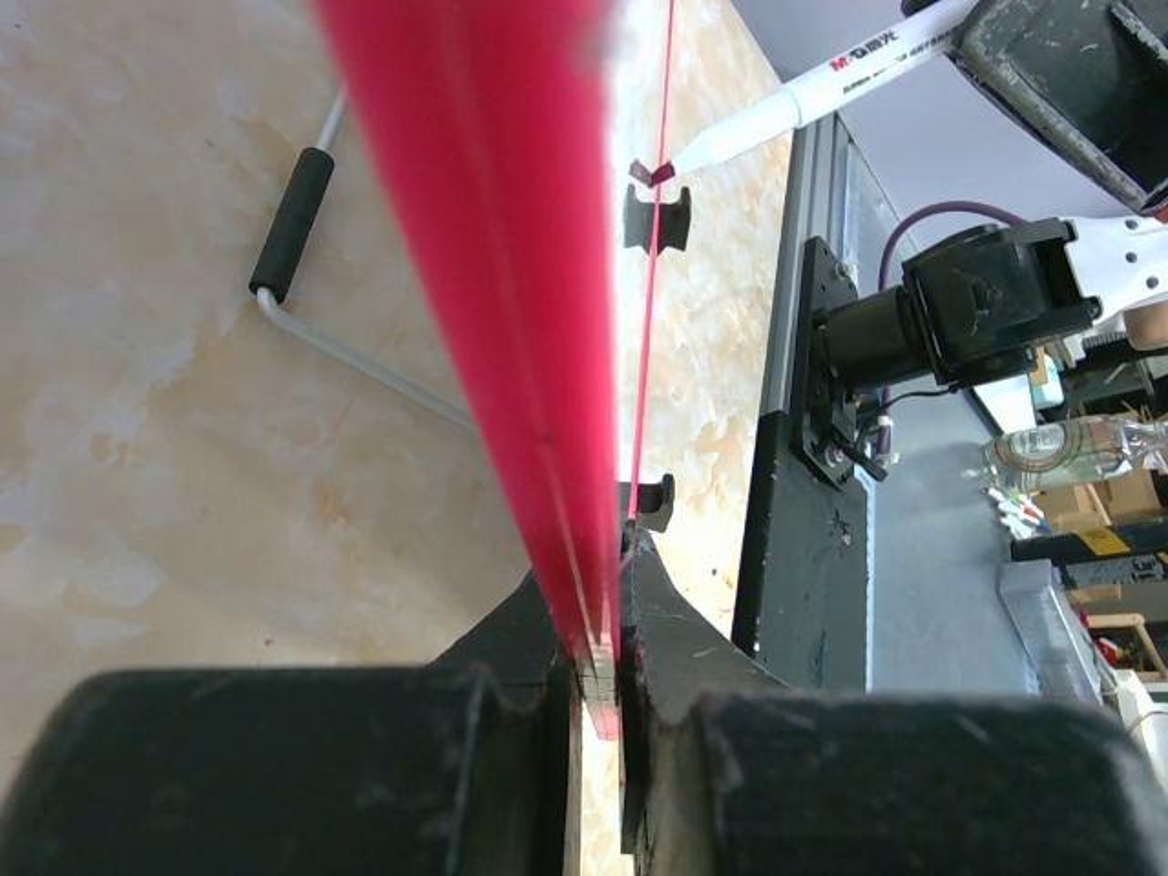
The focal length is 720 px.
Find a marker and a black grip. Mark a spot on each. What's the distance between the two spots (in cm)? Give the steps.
Marker: at (898, 50), depth ~ 15.2 cm
Black grip: at (302, 199), depth ~ 20.8 cm
Difference across the image ~ 15.2 cm
Depth difference = 20.8 - 15.2 = 5.6 cm
Total distance = sqrt(difference across the image**2 + depth difference**2) = sqrt(15.2**2 + 5.6**2) = 16.2 cm
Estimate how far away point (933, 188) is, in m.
0.647
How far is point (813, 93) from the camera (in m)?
0.152
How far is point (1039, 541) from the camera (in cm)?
67.6
